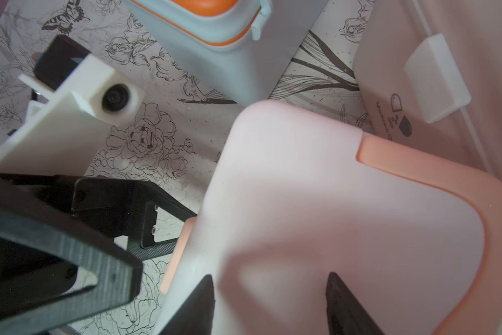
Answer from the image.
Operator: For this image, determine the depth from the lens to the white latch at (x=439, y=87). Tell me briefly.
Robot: Maybe 4.9 in.
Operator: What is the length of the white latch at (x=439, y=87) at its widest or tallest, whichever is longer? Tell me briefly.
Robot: 1.8 in or so.
